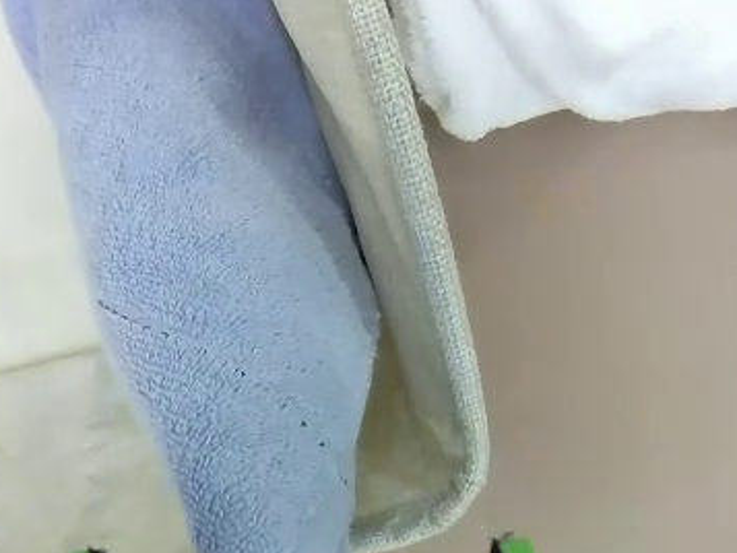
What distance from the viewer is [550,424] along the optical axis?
35.4cm

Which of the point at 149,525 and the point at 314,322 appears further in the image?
the point at 149,525

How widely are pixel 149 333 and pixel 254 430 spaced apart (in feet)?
0.10

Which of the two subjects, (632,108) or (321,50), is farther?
(632,108)

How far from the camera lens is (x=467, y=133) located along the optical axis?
0.24m

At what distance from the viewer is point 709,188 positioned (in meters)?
0.31

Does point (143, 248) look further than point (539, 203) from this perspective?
No

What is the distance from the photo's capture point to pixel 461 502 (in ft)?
0.61

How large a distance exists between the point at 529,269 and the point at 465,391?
15.3 cm

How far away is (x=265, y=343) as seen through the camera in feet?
0.51

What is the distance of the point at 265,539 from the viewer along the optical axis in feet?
0.44

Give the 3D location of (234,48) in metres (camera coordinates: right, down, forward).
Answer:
(-0.035, -0.062, 0.194)

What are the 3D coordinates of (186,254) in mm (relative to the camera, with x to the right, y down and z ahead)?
(-39, -5, 158)

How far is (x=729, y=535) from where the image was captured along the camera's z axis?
40.7 centimetres

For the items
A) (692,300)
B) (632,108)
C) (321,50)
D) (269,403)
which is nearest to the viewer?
(269,403)

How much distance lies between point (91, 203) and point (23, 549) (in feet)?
0.44

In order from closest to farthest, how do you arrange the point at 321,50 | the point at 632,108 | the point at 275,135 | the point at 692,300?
the point at 321,50, the point at 275,135, the point at 632,108, the point at 692,300

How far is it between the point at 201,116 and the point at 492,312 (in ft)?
0.60

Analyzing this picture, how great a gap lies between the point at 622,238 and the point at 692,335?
0.225 feet

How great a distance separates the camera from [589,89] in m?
0.21

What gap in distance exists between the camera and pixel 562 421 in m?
0.35

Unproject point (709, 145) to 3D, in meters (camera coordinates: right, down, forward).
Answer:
(0.148, -0.059, 0.300)

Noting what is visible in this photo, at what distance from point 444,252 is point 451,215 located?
0.14 m
